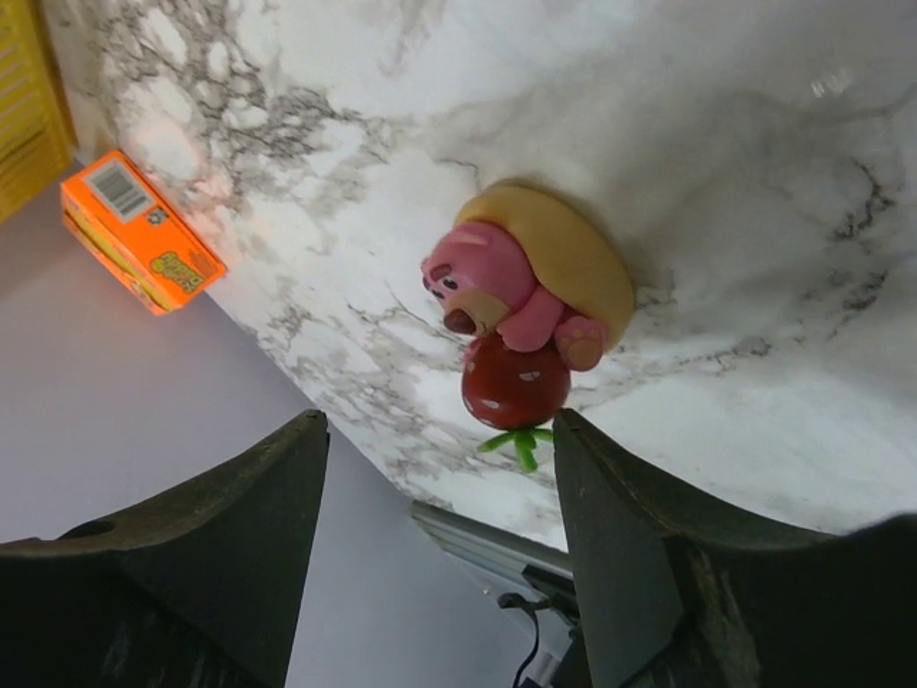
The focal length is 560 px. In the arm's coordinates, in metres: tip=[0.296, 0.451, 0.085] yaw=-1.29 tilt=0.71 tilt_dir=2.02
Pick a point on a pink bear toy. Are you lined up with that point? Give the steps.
Pink bear toy: at (479, 273)
Going straight down, the gripper lands at: (466, 393)
Error right in the image ≈ -0.014 m, after correcting for the viewing angle (in raw pixels, the point is right of the landing spot)
Error up in the image ≈ 0.021 m
Image right, in the arm's axes = (cos(yaw), sin(yaw)) = (cos(-1.29), sin(-1.29)) = (0.277, -0.961)
Image up, in the arm's axes = (-sin(yaw), cos(yaw)) = (0.961, 0.277)
Move = error right × image right + error up × image up = -0.014 × (0.277, -0.961) + 0.021 × (0.961, 0.277) = (0.016, 0.019) m
Target = tip + move = (0.296, 0.451) + (0.016, 0.019) = (0.312, 0.470) m
Distance to move = √(0.016² + 0.019²) = 0.025 m
Lined up (within 0.02 m)? 0.025 ≥ 0.02, so no
